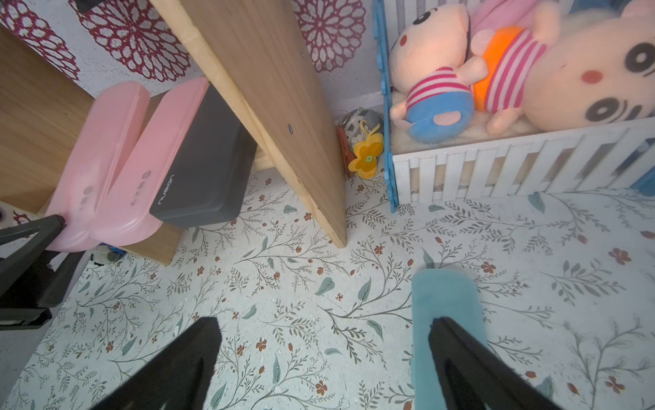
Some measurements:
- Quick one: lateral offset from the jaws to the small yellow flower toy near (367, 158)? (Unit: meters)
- 0.071m right
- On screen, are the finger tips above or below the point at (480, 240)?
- Below
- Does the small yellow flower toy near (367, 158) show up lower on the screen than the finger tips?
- No
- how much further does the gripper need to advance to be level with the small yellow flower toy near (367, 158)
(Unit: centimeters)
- Roughly 32.5cm
